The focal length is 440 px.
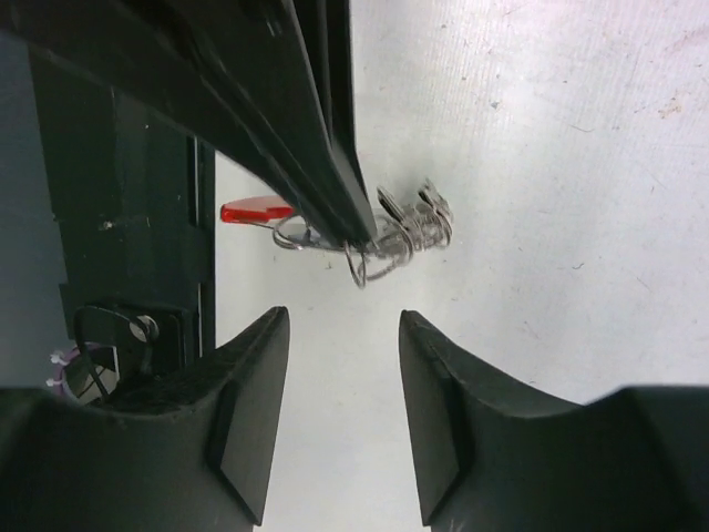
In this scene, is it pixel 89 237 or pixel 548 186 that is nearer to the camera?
pixel 548 186

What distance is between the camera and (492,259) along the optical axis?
37.7cm

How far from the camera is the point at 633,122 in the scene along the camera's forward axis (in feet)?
1.07

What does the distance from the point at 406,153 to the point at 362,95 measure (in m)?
0.06

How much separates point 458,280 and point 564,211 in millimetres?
104

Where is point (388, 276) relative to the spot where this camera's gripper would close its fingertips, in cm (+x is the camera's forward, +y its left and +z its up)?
(24.4, -3.5, 0.8)

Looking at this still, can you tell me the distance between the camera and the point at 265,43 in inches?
3.19

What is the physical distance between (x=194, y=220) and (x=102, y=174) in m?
0.09

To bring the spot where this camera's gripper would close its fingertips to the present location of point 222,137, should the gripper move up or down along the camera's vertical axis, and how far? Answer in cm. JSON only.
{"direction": "up", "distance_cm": 4.7}

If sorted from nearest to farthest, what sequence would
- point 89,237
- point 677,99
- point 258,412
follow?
point 258,412
point 677,99
point 89,237

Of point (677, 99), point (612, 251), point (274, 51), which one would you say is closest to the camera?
point (274, 51)

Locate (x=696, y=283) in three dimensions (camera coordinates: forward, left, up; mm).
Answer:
(365, -291, -16)

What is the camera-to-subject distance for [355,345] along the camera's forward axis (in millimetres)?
421

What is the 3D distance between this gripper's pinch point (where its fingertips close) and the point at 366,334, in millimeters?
271

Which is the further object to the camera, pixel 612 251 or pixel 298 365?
pixel 298 365

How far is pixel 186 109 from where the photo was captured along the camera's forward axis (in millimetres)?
89

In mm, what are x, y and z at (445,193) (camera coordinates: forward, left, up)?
(361, -77, 59)

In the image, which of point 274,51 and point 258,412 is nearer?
point 274,51

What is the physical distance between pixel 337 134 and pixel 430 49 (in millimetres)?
241

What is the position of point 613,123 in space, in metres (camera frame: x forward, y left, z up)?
(0.329, -0.199, 0.107)

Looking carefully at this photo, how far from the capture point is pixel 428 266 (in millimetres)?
385

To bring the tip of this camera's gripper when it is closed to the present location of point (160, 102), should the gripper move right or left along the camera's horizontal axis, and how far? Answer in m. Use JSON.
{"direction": "left", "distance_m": 0.036}

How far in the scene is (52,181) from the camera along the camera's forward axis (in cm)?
39.3

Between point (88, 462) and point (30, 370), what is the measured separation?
21.81 inches

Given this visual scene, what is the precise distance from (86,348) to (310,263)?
0.26 metres

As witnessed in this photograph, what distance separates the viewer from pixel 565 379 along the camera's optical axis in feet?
1.35

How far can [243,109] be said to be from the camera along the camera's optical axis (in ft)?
0.30
